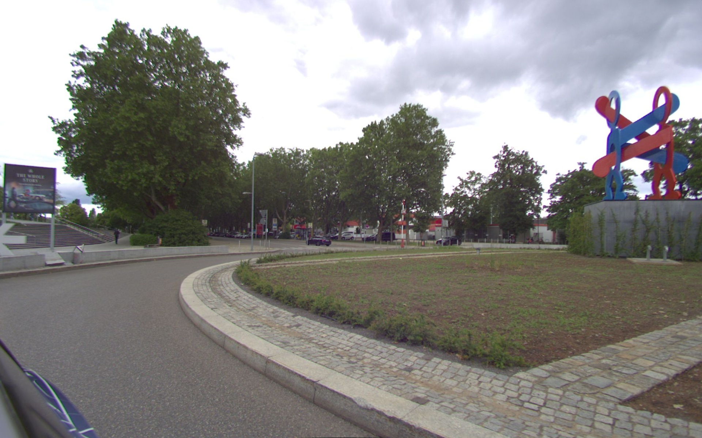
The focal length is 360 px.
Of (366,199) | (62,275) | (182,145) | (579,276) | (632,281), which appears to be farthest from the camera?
(366,199)

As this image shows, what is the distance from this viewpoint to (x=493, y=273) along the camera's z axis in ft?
34.3

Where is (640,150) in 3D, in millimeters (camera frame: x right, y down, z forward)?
(12807, -2828, 15858)

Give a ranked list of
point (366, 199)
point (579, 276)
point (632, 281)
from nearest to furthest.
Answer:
1. point (632, 281)
2. point (579, 276)
3. point (366, 199)

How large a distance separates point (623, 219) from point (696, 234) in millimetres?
2413

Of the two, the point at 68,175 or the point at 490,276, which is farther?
the point at 68,175

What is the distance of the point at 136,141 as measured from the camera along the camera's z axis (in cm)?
3477

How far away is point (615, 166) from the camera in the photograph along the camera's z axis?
16.4 metres

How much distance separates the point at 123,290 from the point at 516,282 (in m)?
10.1

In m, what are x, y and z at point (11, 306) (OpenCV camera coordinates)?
(-7.06, 1.82, 7.70)

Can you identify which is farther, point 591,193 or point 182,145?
point 591,193

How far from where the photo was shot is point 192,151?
122 feet

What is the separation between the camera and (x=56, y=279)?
1320 centimetres

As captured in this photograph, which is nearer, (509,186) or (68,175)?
(68,175)

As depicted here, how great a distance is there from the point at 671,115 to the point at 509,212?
47840 mm

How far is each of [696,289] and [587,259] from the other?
7553mm

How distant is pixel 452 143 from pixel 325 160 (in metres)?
28.6

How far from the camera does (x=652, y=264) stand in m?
12.7

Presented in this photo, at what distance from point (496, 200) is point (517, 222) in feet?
16.0

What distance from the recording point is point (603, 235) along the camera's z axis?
1567cm

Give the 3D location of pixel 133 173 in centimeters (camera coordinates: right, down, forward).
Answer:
(-2023, -413, 3479)

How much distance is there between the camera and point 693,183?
40.4m

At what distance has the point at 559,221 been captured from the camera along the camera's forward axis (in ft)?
169
